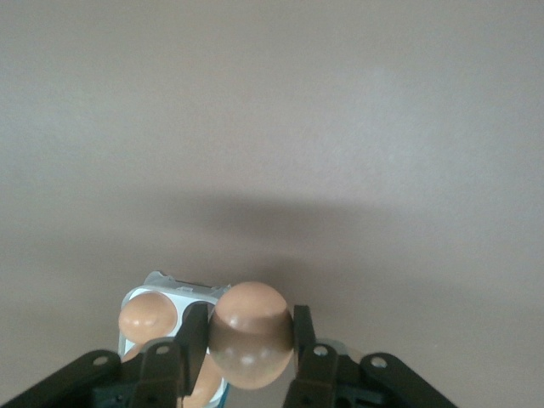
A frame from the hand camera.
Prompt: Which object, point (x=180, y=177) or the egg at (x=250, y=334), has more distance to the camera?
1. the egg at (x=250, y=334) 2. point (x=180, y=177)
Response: 2. point (x=180, y=177)

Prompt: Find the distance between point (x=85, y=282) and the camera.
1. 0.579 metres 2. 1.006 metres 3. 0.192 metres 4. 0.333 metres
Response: 4. 0.333 metres

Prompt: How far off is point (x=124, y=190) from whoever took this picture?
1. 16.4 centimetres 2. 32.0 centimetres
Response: 2. 32.0 centimetres

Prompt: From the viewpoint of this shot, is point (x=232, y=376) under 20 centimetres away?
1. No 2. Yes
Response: 2. Yes

